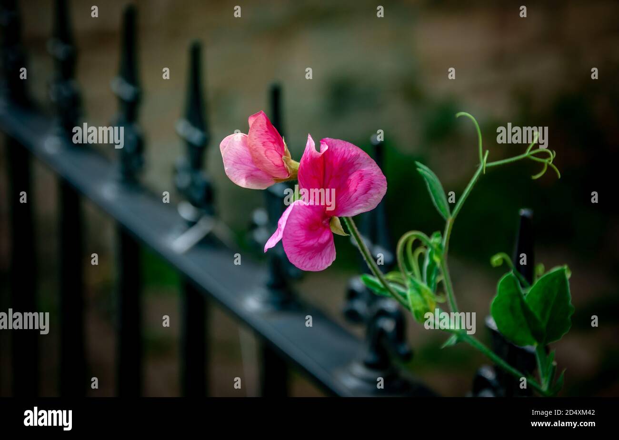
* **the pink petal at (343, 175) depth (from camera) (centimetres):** 35.0
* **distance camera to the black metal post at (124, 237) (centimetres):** 87.8
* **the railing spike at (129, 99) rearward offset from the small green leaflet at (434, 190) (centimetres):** 54.7
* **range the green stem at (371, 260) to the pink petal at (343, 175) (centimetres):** 3.0
